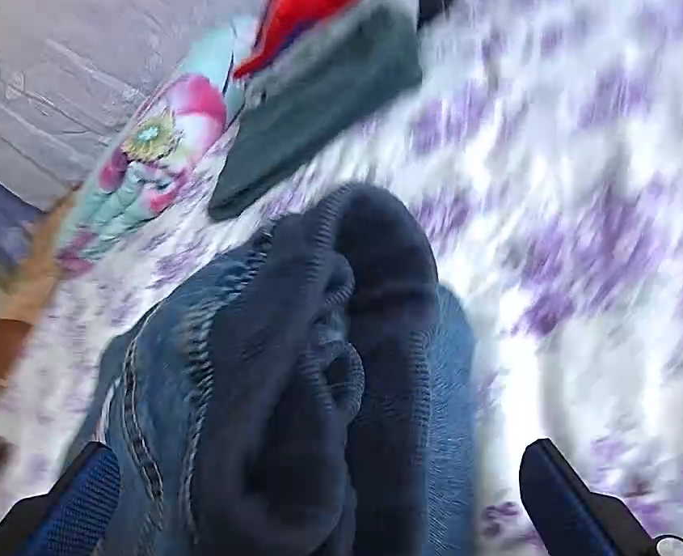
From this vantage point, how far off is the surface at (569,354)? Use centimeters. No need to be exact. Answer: 14
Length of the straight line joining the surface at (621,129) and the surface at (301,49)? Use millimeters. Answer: 390
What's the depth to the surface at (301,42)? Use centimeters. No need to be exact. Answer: 49
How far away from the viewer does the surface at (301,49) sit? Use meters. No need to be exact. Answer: 0.49
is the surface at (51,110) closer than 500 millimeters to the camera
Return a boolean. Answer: false
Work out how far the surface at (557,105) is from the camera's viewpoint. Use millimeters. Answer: 229
